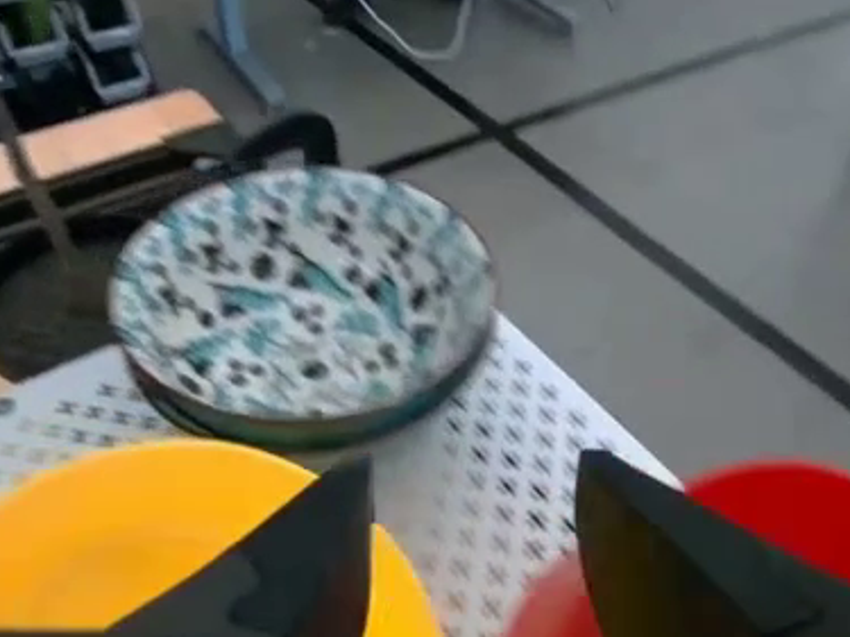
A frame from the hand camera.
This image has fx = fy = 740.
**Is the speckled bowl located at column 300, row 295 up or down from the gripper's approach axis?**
Down

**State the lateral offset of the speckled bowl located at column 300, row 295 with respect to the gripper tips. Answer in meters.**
Left 0.05 meters

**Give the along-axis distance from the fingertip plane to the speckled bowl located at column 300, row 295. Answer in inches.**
Approx. 7 inches

